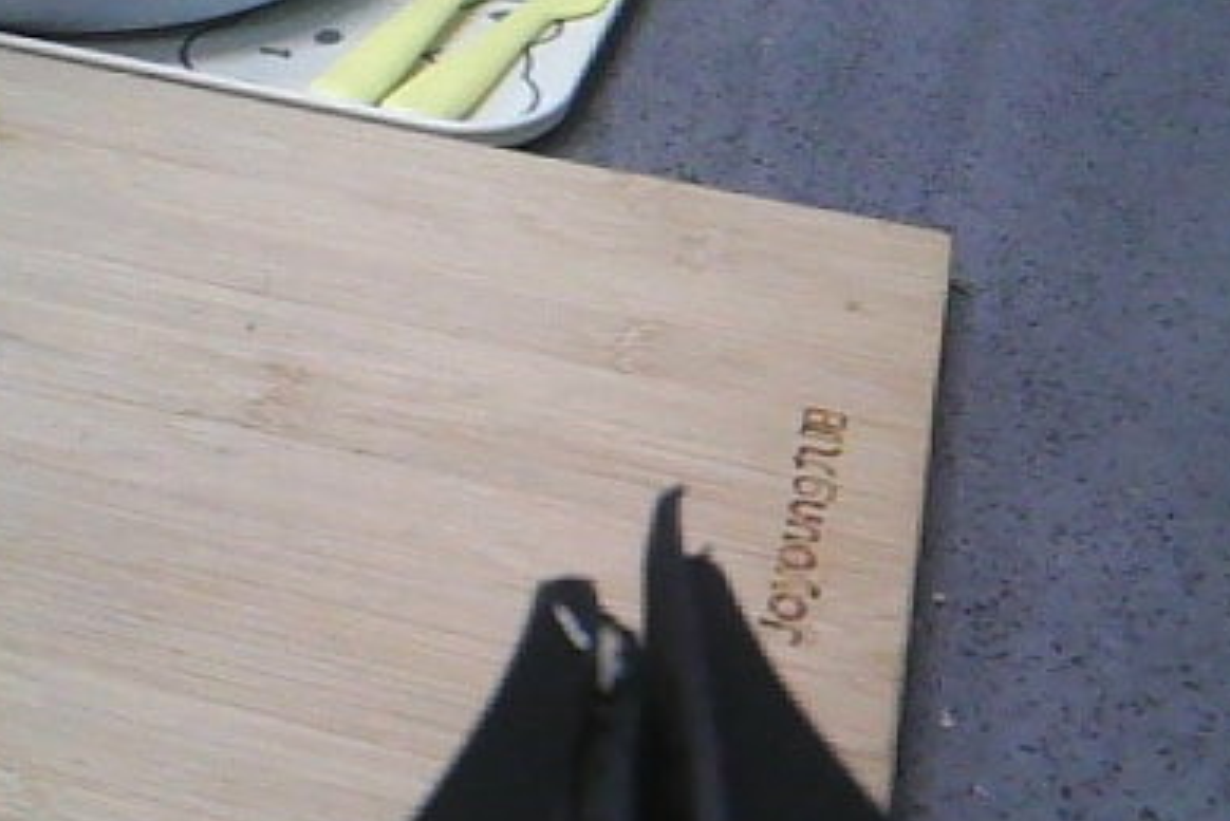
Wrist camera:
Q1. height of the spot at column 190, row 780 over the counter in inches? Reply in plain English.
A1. Its height is 0.6 inches.

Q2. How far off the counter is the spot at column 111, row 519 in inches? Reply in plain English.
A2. It's 0.6 inches up.

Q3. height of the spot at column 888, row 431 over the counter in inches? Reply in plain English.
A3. It's 0.7 inches up.

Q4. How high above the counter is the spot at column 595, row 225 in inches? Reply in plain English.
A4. It's 0.7 inches up.

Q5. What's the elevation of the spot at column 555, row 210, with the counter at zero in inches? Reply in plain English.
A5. It's 0.7 inches up.

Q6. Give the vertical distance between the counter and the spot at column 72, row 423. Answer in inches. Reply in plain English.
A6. Its height is 0.6 inches.

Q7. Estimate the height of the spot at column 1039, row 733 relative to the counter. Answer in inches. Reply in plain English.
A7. It's 0.0 inches up.

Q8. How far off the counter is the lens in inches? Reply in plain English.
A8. The camera is at 9.7 inches.

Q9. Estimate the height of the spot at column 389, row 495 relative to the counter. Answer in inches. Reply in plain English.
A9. Its height is 0.6 inches.

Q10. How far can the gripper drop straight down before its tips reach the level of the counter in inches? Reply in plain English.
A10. I'd estimate 6.0 inches.

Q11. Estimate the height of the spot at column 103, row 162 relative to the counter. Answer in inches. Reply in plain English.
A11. Its height is 0.6 inches.

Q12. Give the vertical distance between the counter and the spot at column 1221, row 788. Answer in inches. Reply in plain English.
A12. It's 0.0 inches up.

